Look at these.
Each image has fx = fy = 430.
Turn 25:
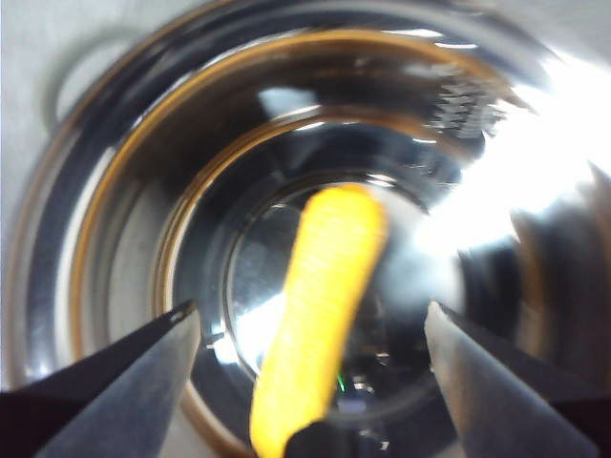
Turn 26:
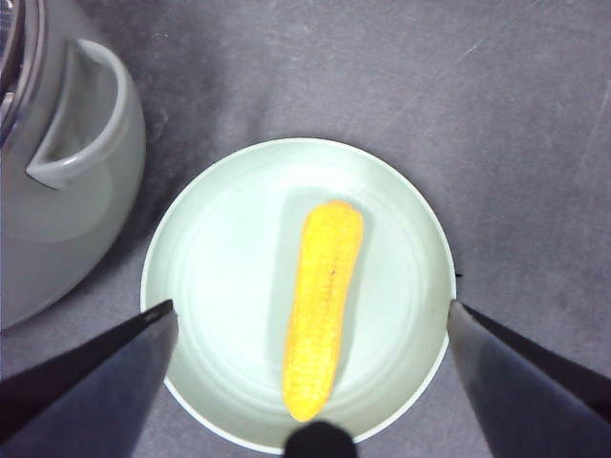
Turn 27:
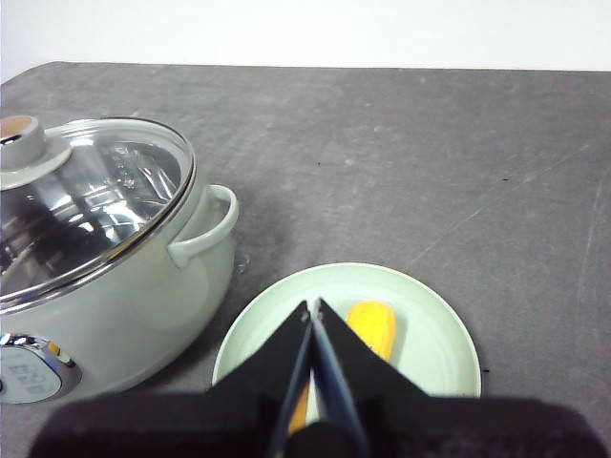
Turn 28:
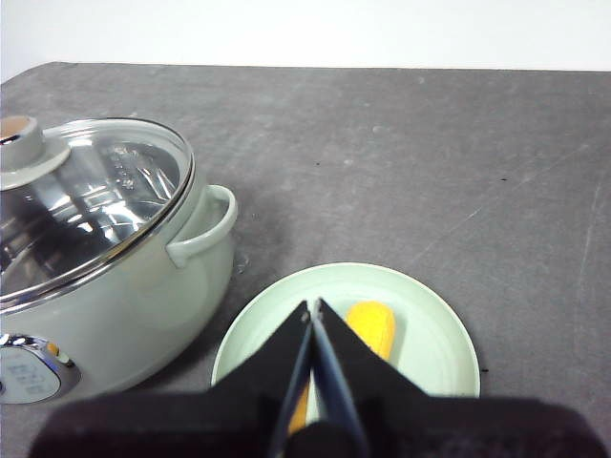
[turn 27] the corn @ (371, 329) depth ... 0.33m
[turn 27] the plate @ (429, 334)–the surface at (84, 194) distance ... 0.35m
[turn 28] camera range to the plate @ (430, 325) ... 0.36m
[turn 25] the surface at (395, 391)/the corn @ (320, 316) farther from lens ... the surface at (395, 391)
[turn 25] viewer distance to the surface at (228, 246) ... 0.25m
